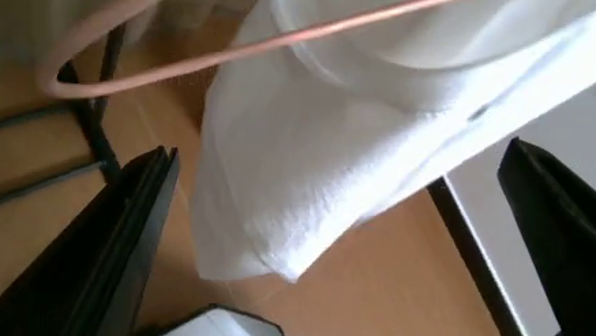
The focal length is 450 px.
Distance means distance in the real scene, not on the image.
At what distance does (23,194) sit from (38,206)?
0.138ft

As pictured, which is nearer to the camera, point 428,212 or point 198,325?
point 198,325

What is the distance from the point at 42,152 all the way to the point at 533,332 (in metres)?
1.615

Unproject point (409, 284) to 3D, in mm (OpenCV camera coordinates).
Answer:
(377, 394, 1479)

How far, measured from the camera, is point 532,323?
149.6 cm

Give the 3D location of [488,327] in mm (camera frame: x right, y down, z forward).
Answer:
(688, 574, 1567)

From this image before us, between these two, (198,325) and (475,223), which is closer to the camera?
(198,325)

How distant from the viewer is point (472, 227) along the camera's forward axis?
154.1cm

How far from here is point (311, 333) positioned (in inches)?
49.77

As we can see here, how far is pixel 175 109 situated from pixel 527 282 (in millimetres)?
1245

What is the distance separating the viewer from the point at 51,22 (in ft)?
3.027

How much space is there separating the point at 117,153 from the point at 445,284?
3.778 ft

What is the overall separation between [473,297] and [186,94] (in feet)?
3.982

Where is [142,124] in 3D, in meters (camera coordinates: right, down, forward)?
(-0.421, -0.116, 1.208)

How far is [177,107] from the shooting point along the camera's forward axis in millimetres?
1271

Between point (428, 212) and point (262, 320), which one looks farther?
point (428, 212)

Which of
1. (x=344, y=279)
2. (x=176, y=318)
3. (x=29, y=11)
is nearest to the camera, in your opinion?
(x=29, y=11)

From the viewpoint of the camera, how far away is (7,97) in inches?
41.90

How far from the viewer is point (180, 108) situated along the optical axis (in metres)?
1.275

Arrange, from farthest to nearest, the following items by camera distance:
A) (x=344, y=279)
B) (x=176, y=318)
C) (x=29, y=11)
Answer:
(x=344, y=279) > (x=176, y=318) > (x=29, y=11)

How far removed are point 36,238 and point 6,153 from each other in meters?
0.207

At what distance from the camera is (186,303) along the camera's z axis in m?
1.124

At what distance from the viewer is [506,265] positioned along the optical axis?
4.878 feet
